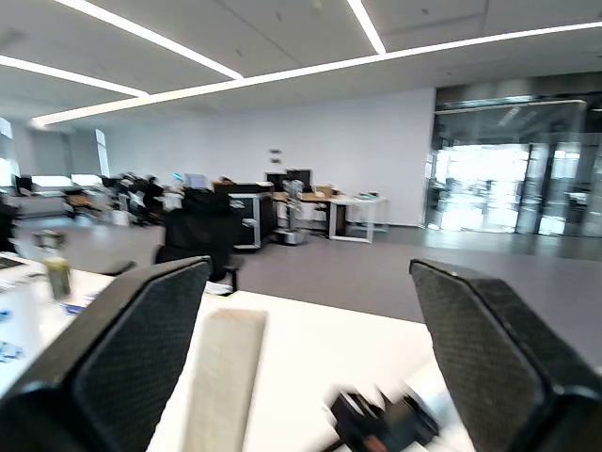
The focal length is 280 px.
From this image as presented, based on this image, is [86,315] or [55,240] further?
[55,240]

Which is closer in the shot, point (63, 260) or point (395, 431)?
point (395, 431)

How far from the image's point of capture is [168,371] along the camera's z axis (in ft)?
0.226

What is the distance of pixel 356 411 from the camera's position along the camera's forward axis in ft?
0.949

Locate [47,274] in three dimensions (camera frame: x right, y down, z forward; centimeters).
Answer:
(-67.4, 7.2, 73.7)

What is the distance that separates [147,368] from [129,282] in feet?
0.065

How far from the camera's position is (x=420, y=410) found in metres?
0.282

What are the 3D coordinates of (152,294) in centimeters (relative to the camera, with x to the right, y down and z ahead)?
(-3.4, 1.1, 6.4)

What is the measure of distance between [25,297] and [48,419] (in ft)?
1.664

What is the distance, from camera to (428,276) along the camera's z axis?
3.31 inches

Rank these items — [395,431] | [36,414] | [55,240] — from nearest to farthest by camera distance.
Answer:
[36,414], [395,431], [55,240]

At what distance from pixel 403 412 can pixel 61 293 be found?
881 mm

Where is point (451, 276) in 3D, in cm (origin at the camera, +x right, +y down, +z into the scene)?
(3.7, 0.8, 7.3)

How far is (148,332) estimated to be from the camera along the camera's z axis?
0.061 m

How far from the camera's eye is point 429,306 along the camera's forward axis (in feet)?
0.279

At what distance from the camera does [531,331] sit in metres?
0.053

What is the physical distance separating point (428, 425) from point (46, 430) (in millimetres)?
323

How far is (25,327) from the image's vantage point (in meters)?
0.398

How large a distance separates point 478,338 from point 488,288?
0.038ft

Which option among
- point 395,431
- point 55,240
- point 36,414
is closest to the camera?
point 36,414

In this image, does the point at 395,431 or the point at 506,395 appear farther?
the point at 395,431

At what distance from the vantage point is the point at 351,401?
298 mm
